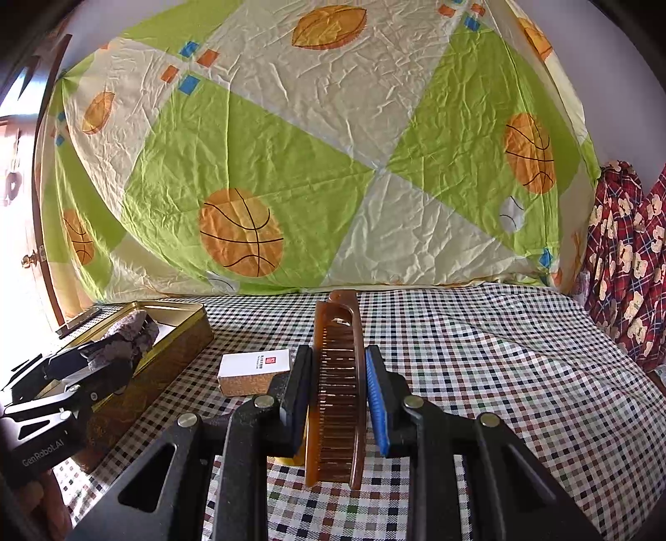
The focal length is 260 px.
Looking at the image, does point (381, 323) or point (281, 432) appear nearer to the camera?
point (281, 432)

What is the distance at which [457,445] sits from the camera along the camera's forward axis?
0.201ft

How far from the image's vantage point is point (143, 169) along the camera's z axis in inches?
13.90

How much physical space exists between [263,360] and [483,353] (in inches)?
9.67

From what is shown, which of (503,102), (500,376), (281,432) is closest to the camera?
(281,432)

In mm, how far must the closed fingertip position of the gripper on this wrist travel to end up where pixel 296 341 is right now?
206

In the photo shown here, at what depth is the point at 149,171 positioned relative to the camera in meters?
0.355

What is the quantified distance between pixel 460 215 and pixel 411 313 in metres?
0.186

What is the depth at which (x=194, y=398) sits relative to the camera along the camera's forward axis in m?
0.222

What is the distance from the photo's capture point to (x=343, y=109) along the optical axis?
12.96 inches

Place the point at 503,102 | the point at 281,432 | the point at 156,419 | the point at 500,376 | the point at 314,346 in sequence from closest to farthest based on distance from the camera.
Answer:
the point at 281,432, the point at 314,346, the point at 156,419, the point at 500,376, the point at 503,102

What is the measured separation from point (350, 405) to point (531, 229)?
474 mm

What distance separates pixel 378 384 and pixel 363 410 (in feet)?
0.068

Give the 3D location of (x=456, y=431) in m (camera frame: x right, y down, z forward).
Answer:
(0.038, 0.045, 0.064)

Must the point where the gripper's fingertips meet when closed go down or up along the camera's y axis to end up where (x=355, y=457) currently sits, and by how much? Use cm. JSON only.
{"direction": "down", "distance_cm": 3.4}

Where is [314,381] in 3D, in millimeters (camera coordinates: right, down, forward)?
(-9, 41, 105)

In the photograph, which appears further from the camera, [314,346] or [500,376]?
[500,376]

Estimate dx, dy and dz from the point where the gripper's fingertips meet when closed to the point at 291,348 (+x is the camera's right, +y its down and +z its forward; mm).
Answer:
(-57, 41, 181)

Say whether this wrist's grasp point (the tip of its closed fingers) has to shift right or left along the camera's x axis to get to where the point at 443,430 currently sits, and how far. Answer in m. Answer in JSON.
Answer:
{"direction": "right", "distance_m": 0.030}

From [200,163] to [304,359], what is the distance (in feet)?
1.348

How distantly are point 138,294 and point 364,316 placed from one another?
523mm

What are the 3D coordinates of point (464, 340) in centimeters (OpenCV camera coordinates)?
(16.0, 6.8, 28.7)

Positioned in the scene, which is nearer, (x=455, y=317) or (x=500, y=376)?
(x=500, y=376)

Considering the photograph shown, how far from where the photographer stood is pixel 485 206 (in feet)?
1.211

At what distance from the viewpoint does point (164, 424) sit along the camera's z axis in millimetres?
182

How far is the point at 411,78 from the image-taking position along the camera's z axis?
0.303 m

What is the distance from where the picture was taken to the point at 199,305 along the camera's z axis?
0.327 meters
